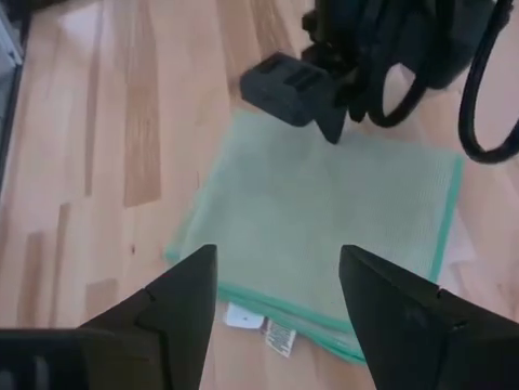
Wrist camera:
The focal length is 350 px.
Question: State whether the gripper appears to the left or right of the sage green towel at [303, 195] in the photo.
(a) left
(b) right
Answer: a

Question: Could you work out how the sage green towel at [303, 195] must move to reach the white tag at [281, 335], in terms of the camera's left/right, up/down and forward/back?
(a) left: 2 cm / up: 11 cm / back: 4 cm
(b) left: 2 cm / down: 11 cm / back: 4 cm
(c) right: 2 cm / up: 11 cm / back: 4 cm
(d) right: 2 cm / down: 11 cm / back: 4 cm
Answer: b

